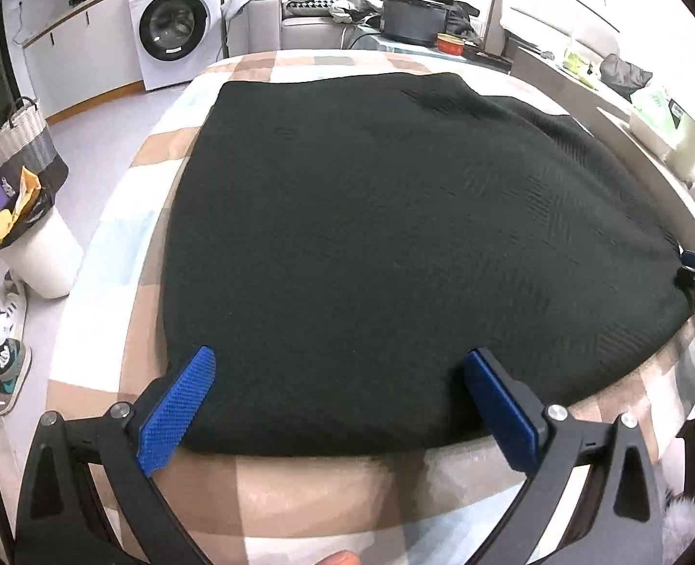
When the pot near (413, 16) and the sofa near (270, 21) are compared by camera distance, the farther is the sofa.
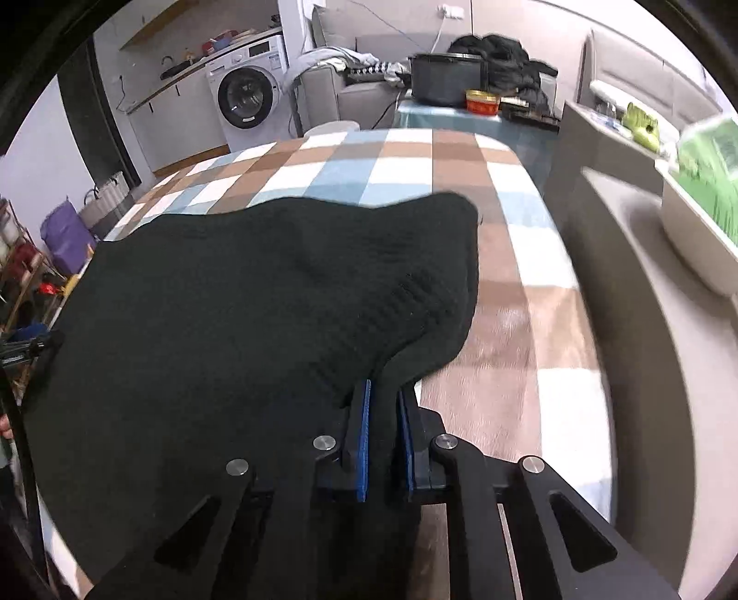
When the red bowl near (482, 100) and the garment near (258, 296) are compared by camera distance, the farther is the red bowl.
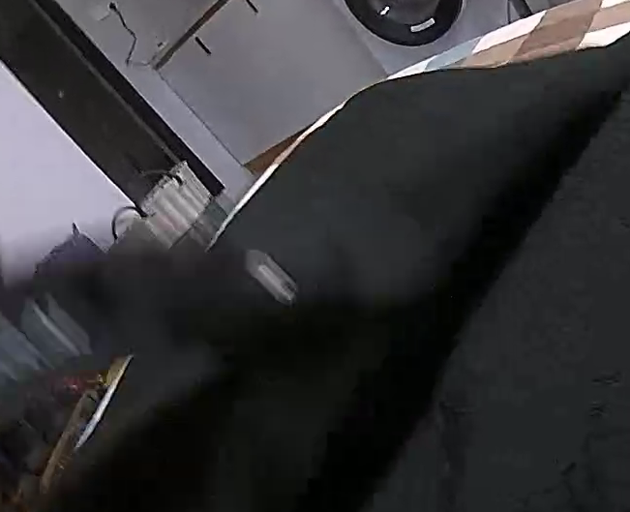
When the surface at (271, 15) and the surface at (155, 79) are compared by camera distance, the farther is the surface at (155, 79).
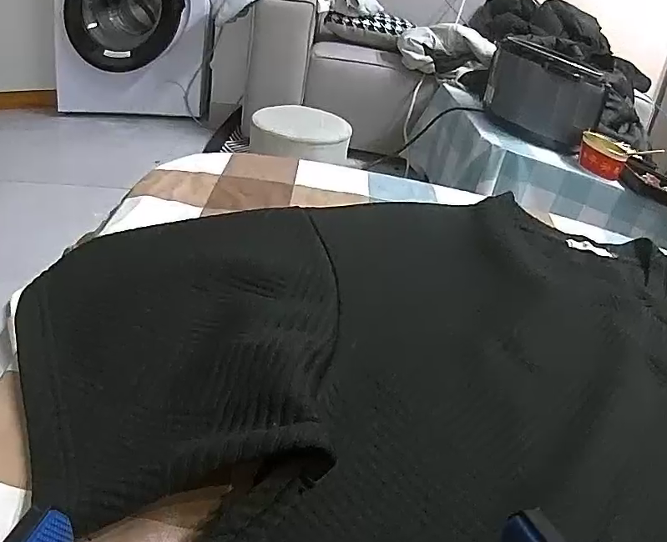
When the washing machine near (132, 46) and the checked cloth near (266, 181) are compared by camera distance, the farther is the washing machine.
